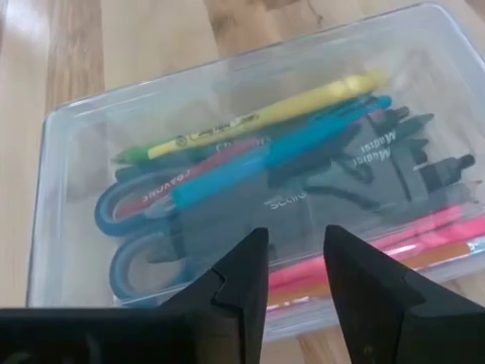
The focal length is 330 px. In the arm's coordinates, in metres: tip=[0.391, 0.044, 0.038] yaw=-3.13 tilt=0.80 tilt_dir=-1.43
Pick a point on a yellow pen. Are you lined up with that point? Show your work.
Yellow pen: at (360, 84)
Where the gripper would land, going straight down: (305, 270)
Gap right in the image: about 0.038 m
Gap up in the image: about 0.109 m
Image right, in the arm's axes = (cos(yaw), sin(yaw)) = (cos(-3.13), sin(-3.13)) = (-1.000, -0.012)
Image up, in the arm's axes = (-sin(yaw), cos(yaw)) = (0.012, -1.000)
Move = gap right * image right + gap up * image up = 0.038 * (-1.000, -0.012) + 0.109 * (0.012, -1.000) = (-0.037, -0.109) m
Target = tip + move = (0.391, 0.044) + (-0.037, -0.109) = (0.354, -0.065) m
Length of the move = sqrt((-0.037)^2 + (-0.109)^2) = 0.115 m
Lined up (within 0.02 m)? 0.115 >= 0.02, so no
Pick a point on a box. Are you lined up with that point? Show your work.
Box: at (353, 127)
Where the gripper would land, going straight down: (305, 270)
Gap right in the image: about 0.030 m
Gap up in the image: about 0.078 m
Image right, in the arm's axes = (cos(yaw), sin(yaw)) = (cos(-3.13), sin(-3.13)) = (-1.000, -0.012)
Image up, in the arm's axes = (-sin(yaw), cos(yaw)) = (0.012, -1.000)
Move = gap right * image right + gap up * image up = 0.030 * (-1.000, -0.012) + 0.078 * (0.012, -1.000) = (-0.029, -0.078) m
Target = tip + move = (0.391, 0.044) + (-0.029, -0.078) = (0.362, -0.034) m
Length of the move = sqrt((-0.029)^2 + (-0.078)^2) = 0.083 m
Lined up (within 0.02 m)? 0.083 >= 0.02, so no
